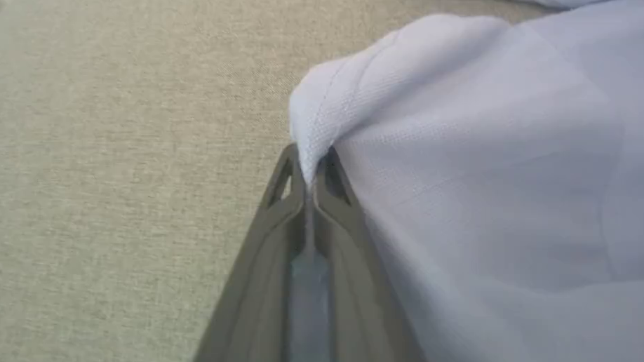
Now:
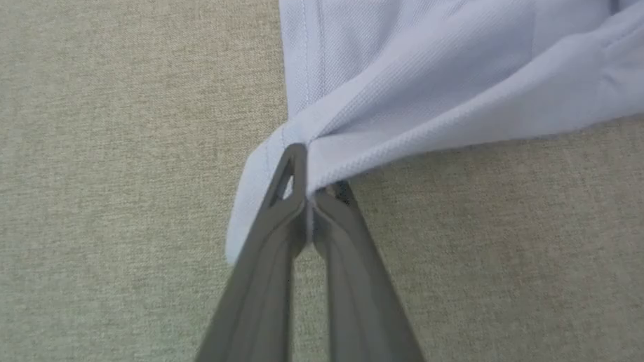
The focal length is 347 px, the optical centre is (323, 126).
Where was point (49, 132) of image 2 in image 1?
[208, 177]
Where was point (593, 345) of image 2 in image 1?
out of view
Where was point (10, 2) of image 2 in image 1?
[168, 24]
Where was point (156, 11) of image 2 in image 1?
[324, 55]
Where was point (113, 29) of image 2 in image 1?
[277, 70]
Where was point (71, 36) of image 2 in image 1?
[232, 71]
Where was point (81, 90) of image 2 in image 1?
[243, 135]
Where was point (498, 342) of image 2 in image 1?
out of view
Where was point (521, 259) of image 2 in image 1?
out of view
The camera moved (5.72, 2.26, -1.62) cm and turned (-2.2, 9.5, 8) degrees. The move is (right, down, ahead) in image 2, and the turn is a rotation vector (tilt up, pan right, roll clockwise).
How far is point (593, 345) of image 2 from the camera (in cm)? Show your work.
Match in image 1: out of view, so can't triangulate
Depth by eye ≈ 12.5 cm
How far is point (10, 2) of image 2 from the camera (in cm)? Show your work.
Match in image 1: (168, 24)
Lens distortion: too large to triangulate
Depth by eye ≈ 20.4 cm
